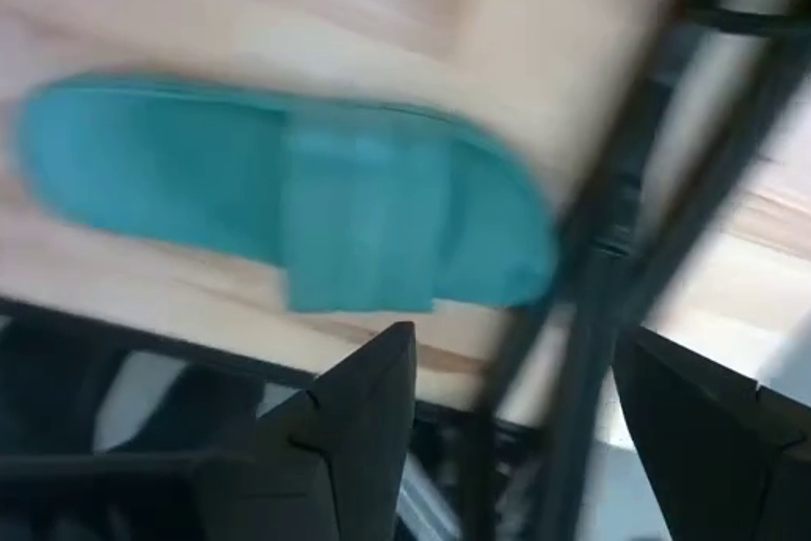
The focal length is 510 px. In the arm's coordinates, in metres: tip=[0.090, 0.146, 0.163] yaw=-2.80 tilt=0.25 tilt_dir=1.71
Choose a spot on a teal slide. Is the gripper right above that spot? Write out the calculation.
Teal slide: at (367, 195)
Spot straight below the gripper: (518, 90)
Gap right in the picture ≈ -0.065 m
Gap up in the picture ≈ -0.028 m
Picture right, in the arm's axes = (cos(yaw), sin(yaw)) = (cos(-2.80), sin(-2.80)) = (-0.942, -0.335)
Picture up, in the arm's axes = (-sin(yaw), cos(yaw)) = (0.335, -0.942)
Move = gap right × picture right + gap up × picture up = -0.065 × (-0.942, -0.335) + (-0.028) × (0.335, -0.942) = (0.052, 0.048) m
Target = tip + move = (0.090, 0.146) + (0.052, 0.048) = (0.142, 0.194) m
Length of the move = √(0.052² + 0.048²) = 0.071 m
Lined up (within 0.02 m)? 0.071 ≥ 0.02, so no
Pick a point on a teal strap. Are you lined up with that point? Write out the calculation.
Teal strap: at (367, 157)
Spot straight below the gripper: (518, 90)
Gap right in the picture ≈ -0.064 m
Gap up in the picture ≈ -0.012 m
Picture right, in the arm's axes = (cos(yaw), sin(yaw)) = (cos(-2.80), sin(-2.80)) = (-0.942, -0.335)
Picture up, in the arm's axes = (-sin(yaw), cos(yaw)) = (0.335, -0.942)
Move = gap right × picture right + gap up × picture up = -0.064 × (-0.942, -0.335) + (-0.012) × (0.335, -0.942) = (0.056, 0.033) m
Target = tip + move = (0.090, 0.146) + (0.056, 0.033) = (0.146, 0.179) m
Length of the move = √(0.056² + 0.033²) = 0.065 m
Lined up (within 0.02 m)? 0.065 ≥ 0.02, so no
